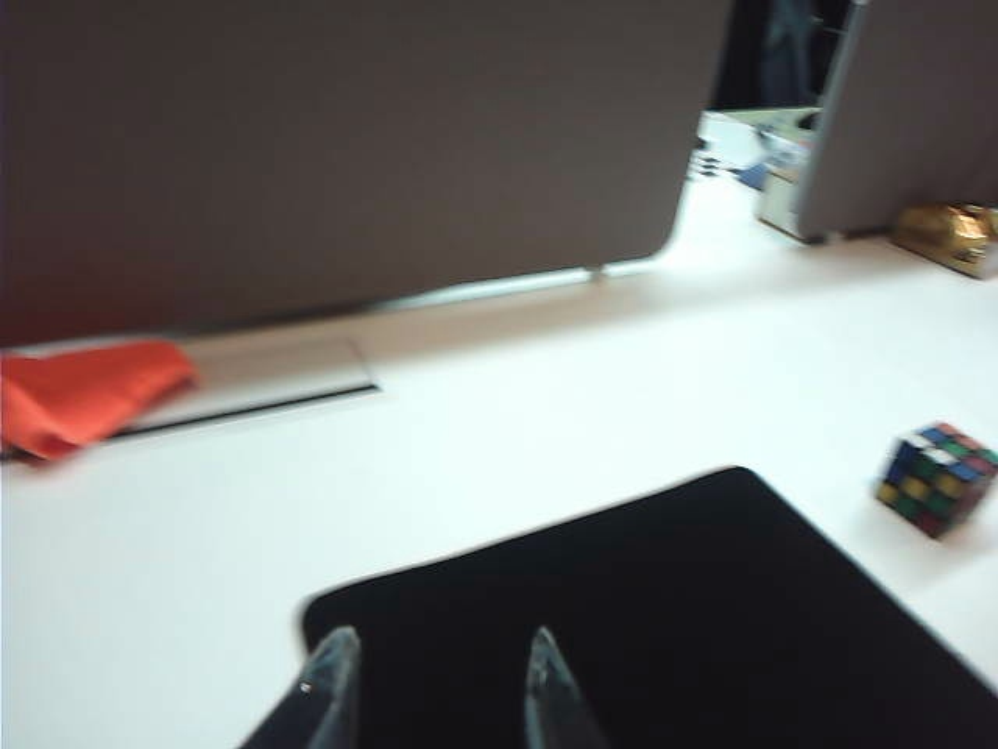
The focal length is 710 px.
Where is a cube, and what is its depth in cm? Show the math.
Pixel: (941, 472)
Edge pixels: (907, 519), (964, 433)
Apparent size = √((964 − 907)² + (519 − 433)²) = 103 px
Actual size ≈ 7.9 cm
Distance from the camera = focal length × actual size / apparent size = 710 × 7.9 / 103 = 54.5 cm
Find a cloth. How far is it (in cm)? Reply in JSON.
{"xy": [67, 401], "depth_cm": 56.1}
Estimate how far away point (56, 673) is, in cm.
38.6
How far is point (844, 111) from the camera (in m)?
0.894
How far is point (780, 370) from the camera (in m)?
0.727
